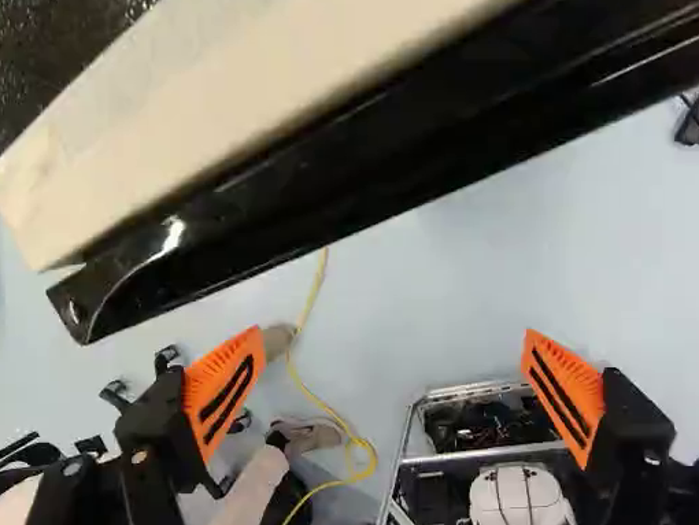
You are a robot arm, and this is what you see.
how far is point (x=472, y=74) from point (x=563, y=185) in real life
(Unit: cm) Number only. 82.5
Can you see whether point (x=239, y=114) or point (x=563, y=185) is farther from the camera? point (x=563, y=185)
What's the camera's distance to point (x=222, y=517), in cm? Number only. 91.5
